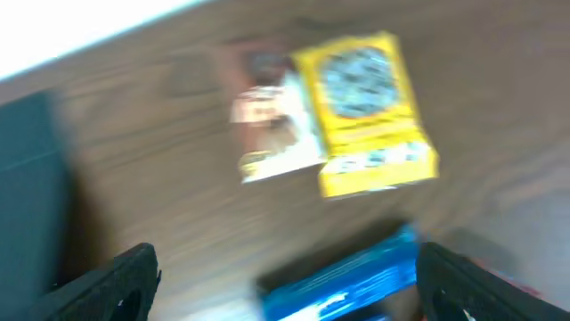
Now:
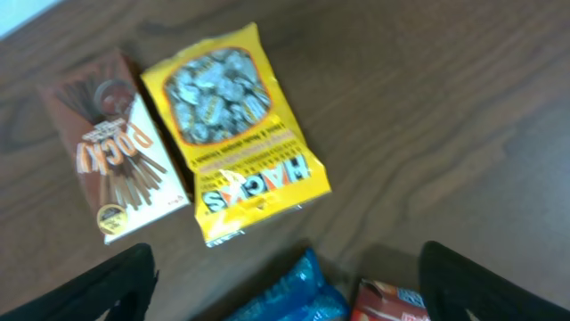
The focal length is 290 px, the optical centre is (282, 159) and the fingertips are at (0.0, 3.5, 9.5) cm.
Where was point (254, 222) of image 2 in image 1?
[369, 188]
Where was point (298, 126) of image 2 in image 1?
[421, 119]
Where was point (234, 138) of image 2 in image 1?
[367, 117]
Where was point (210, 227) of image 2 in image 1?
[333, 185]
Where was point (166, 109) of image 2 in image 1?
[315, 84]
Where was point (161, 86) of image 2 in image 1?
[312, 66]
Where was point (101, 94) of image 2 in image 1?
[258, 64]
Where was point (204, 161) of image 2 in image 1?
[339, 131]
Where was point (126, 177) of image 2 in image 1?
[270, 133]
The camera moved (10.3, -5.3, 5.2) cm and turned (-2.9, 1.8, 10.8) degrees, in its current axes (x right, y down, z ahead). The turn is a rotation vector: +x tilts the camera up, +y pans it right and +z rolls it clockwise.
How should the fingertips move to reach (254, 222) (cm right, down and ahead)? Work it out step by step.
Same point in image 1: (369, 188)
Lens distortion: small
Without the rotation = (369, 188) rotated by (2.9, -1.8, -10.8) degrees = (361, 157)
Parallax in x = 361 - 254 = 107 px
Pixels from centre = 361 - 282 = 79 px
Depth = (focal length × move right - pixels from centre × move ahead) / parallax = (290 × 10.3 - 79 × 5.2) / 107 = (2987 - 410.8) / 107 = 2576.2 / 107 = 24.1 cm
Right of the camera = (x - centre x) × depth / focal length = (254 - 282) × 24.1 / 290 = -2.3 cm
Down from the camera = (y - centre y) × depth / focal length = (222 - 159) × 24.1 / 290 = 5.2 cm
From the fingertips = (right, down, depth) - fingertips = (-2.3, 5.2, 24.1) - (0.0, 3.5, 9.5) = (-2.3, 1.7, 14.6) cm
Between the fingers? no
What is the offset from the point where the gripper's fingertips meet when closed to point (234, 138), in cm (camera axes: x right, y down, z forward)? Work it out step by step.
Same point in image 1: (367, 117)
Lens distortion: small
Without the rotation = (367, 117) rotated by (2.9, -1.8, -10.8) degrees = (347, 88)
Parallax in x = 347 - 234 = 113 px
Pixels from centre = 347 - 282 = 65 px
Depth = (focal length × move right - pixels from centre × move ahead) / parallax = (290 × 10.3 - 65 × 5.2) / 113 = (2987 - 338) / 113 = 2649 / 113 = 23.4 cm
Right of the camera = (x - centre x) × depth / focal length = (234 - 282) × 23.4 / 290 = -3.9 cm
Down from the camera = (y - centre y) × depth / focal length = (138 - 159) × 23.4 / 290 = -1.7 cm
From the fingertips = (right, down, depth) - fingertips = (-3.9, -1.7, 23.4) - (0.0, 3.5, 9.5) = (-3.9, -5.2, 13.9) cm
Between the fingers? no
